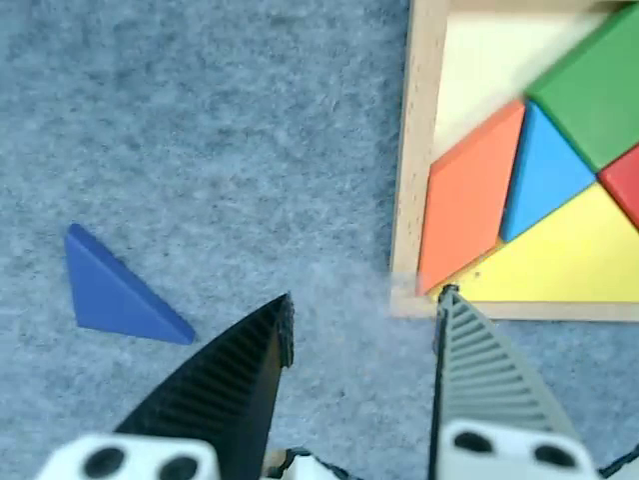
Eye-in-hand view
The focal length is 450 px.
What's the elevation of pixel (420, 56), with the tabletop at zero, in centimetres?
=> 0.0
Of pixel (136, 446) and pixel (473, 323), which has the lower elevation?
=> pixel (473, 323)
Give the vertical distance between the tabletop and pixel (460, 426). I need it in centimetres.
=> 9.5
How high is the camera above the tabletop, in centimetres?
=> 15.0
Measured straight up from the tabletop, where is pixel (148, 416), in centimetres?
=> 9.4
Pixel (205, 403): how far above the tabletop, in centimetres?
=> 8.9
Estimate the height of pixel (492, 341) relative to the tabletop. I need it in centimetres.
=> 6.9
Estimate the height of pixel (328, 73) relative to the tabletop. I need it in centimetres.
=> 0.0
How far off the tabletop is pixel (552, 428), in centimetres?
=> 9.4
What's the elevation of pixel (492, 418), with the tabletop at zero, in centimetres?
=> 9.2
